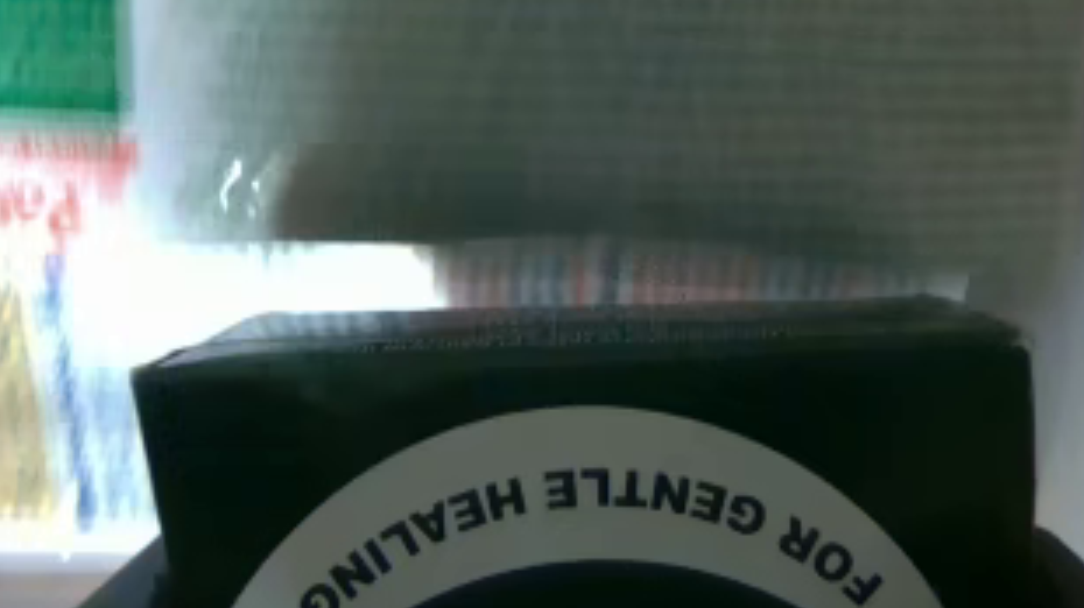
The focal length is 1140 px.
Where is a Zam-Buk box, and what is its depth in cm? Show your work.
Pixel: (603, 529)
Endpoints: (169, 587), (1029, 570)
Size in the image = sqrt((1029 - 169)^2 + (587 - 570)^2) = 860 px
True size: about 5.6 cm
Depth = focal length * true size / size in the image = 1140 * 5.6 / 860 = 7.4 cm
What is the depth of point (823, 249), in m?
0.168
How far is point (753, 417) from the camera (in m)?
0.071
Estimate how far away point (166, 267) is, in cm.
16.5
